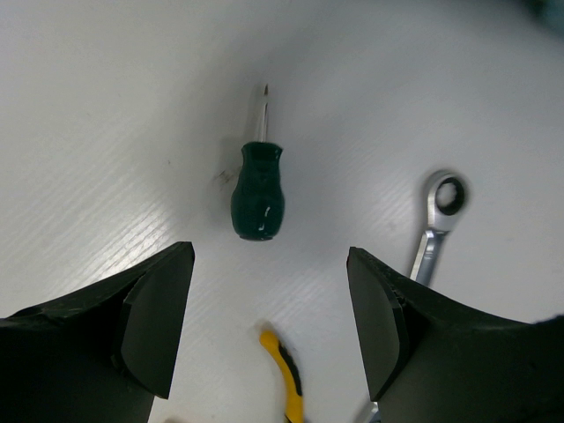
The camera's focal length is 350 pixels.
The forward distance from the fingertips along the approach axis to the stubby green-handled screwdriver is 5.8 cm.
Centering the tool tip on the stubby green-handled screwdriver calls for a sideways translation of 0.9 cm left.
